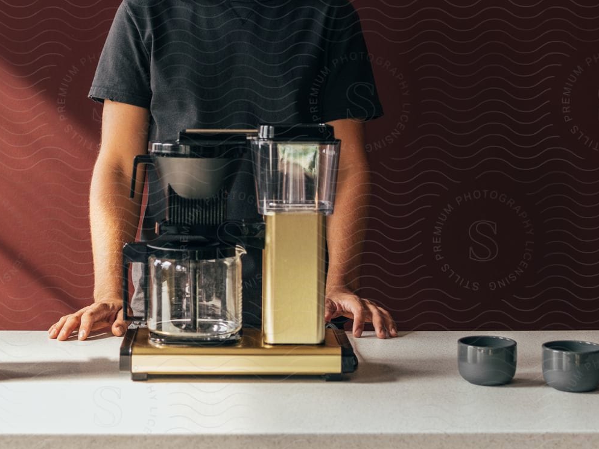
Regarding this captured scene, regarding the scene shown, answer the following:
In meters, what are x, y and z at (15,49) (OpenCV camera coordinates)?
(-0.98, -0.61, 3.17)

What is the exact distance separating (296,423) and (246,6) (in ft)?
4.58

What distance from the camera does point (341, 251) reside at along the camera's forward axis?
86.1 inches

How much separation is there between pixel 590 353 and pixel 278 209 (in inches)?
20.9

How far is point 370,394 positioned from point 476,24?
2.04 meters

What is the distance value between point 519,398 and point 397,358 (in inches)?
12.1

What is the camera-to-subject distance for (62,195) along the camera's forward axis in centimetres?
323

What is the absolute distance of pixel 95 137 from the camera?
3.21m

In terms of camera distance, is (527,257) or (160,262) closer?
(160,262)

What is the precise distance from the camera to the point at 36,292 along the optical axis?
3.27 meters

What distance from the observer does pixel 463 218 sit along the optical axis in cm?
326

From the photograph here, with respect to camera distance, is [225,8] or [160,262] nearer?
[160,262]

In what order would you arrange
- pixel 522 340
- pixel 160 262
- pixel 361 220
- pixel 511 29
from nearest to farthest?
1. pixel 160 262
2. pixel 522 340
3. pixel 361 220
4. pixel 511 29

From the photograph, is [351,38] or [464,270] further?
[464,270]

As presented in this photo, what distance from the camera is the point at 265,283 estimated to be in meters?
1.51

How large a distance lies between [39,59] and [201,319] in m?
1.94

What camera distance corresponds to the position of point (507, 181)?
10.6 feet

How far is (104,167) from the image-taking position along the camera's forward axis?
2280 mm

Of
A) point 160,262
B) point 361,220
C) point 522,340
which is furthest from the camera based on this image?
point 361,220

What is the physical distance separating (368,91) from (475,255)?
42.8 inches

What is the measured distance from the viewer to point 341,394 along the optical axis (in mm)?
1433

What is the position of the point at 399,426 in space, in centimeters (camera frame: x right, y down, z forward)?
(13, 27, 127)

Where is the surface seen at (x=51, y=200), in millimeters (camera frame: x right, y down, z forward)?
(-865, -85, 3233)
